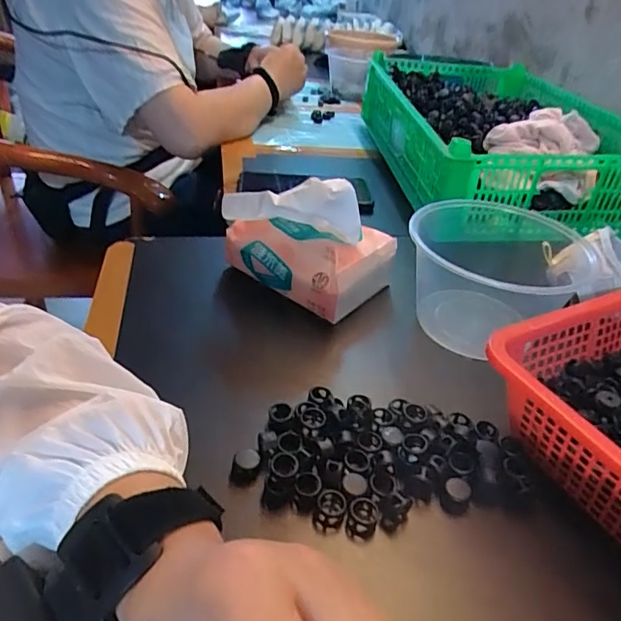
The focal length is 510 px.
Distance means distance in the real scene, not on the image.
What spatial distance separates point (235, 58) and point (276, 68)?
0.124m

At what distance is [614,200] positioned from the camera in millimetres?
577

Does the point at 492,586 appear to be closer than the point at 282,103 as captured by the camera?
Yes

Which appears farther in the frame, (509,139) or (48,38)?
(48,38)

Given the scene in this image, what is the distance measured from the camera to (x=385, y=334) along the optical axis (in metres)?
0.479

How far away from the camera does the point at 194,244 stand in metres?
0.530

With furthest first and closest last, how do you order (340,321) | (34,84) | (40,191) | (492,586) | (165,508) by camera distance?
(40,191), (34,84), (340,321), (492,586), (165,508)

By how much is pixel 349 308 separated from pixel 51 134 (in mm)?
682

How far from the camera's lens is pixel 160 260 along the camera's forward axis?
0.522 meters

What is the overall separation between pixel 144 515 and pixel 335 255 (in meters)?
0.267

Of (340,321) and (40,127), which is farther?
(40,127)

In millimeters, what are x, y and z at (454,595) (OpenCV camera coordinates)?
(75, 149, 266)

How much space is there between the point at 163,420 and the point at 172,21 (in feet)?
2.878

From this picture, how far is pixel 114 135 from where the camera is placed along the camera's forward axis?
83.4 centimetres

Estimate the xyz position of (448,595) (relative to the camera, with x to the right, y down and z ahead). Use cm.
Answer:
(7.2, 14.8, 26.5)

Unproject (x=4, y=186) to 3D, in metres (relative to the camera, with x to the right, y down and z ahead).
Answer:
(-0.719, -0.290, 1.197)

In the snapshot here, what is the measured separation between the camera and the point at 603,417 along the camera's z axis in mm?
318

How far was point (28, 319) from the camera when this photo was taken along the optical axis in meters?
0.320

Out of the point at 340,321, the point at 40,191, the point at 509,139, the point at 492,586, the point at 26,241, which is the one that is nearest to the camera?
the point at 492,586

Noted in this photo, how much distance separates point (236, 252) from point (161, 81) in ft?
1.243

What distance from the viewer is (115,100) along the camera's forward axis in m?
0.747

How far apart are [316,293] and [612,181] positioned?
1.233ft

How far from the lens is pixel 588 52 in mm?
914
